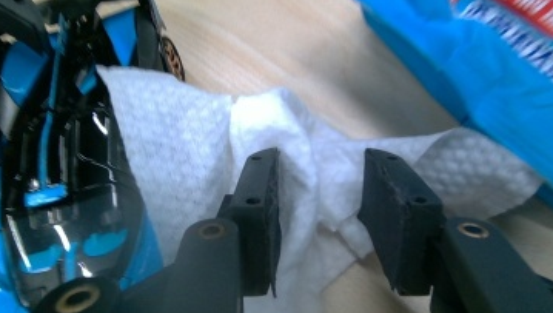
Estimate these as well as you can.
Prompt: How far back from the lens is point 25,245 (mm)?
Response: 97mm from the camera.

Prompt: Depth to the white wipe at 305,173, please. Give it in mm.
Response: The white wipe at 305,173 sits about 89mm away.

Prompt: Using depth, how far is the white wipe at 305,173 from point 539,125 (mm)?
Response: Best guess: 60mm.

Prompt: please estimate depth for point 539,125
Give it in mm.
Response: Its depth is about 80mm.

